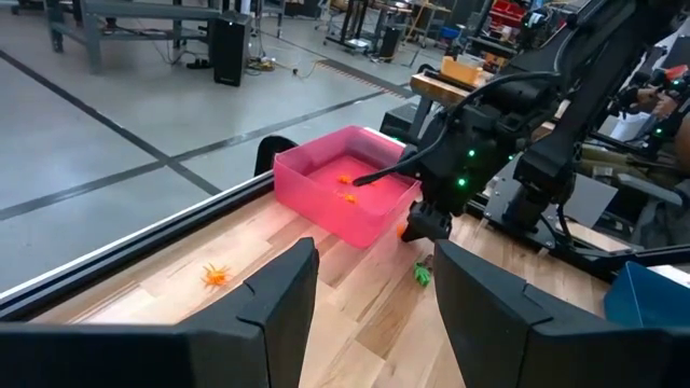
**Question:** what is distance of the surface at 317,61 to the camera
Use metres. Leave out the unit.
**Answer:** 4.929

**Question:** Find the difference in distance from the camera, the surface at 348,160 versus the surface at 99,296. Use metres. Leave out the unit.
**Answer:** 0.374

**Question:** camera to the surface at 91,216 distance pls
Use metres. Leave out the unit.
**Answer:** 1.549

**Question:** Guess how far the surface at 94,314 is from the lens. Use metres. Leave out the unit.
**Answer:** 0.318

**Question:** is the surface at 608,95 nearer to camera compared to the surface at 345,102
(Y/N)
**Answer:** Y

